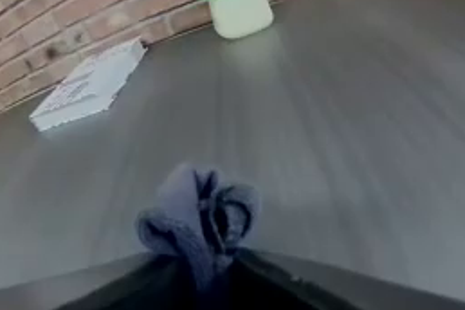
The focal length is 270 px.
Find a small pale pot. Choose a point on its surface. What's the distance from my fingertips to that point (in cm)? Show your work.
Where the fingertips would meet: at (191, 247), depth ≈ 10.7 cm
Small pale pot: at (240, 11), depth ≈ 43.5 cm
Forward = object depth − fingertip depth = 43.5 − 10.7 = 32.8 cm
Right of the fingertips ≈ 6.2 cm
Down from the fingertips ≈ -23.5 cm
Straight-line distance = √(forward² + right² + down²) = √(32.8² + 6.2² + (-23.5)²) = 40.8 cm
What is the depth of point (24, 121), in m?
0.566
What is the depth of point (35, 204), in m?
0.290
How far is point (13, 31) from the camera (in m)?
0.608
